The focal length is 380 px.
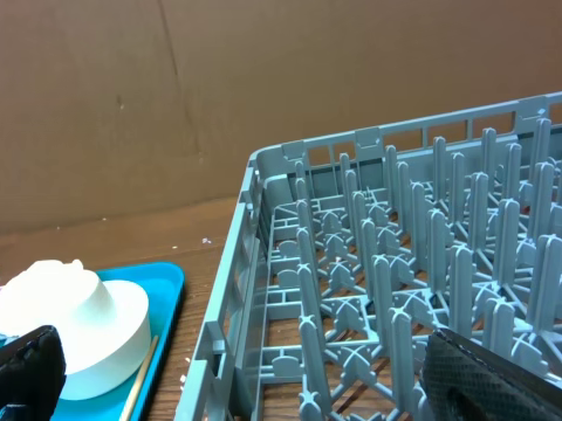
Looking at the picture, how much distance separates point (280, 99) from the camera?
1.860 ft

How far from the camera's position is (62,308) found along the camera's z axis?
0.952 ft

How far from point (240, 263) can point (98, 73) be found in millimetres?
425

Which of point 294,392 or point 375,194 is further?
point 375,194

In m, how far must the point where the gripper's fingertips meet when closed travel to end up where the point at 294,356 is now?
0.22

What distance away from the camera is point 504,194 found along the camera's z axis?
1.451ft

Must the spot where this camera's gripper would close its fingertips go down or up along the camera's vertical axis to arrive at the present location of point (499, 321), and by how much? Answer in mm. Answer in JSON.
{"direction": "down", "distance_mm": 31}

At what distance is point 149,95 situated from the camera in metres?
0.56

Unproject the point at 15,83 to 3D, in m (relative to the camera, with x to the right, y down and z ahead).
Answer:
(-0.418, -0.201, 0.554)

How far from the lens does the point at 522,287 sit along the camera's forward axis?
1.088ft

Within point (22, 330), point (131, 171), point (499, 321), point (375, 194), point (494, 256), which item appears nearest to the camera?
point (499, 321)

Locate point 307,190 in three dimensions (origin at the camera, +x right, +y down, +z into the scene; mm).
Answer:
(34, -27, 513)

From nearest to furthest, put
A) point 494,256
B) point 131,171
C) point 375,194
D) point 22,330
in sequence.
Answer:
point 22,330 → point 494,256 → point 375,194 → point 131,171

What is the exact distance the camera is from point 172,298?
415 mm

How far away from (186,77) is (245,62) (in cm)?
9.0

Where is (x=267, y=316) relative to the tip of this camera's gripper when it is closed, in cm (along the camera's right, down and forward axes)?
(-0.3, 6.5, 26.2)

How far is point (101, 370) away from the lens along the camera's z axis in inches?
11.40

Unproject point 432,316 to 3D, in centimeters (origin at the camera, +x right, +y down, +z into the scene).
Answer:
(11.9, 8.4, 31.3)

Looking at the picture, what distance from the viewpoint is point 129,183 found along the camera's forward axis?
63.4 centimetres

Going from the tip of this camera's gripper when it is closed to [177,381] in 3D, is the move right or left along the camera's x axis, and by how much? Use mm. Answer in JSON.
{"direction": "left", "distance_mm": 78}

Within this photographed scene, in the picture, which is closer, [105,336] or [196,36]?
[105,336]

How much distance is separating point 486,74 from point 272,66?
11.68 inches

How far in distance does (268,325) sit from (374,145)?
270mm

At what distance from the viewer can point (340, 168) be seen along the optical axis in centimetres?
51.6

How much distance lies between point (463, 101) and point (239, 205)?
0.40 meters

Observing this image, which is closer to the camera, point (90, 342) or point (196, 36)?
point (90, 342)

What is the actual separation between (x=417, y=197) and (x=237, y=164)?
313mm
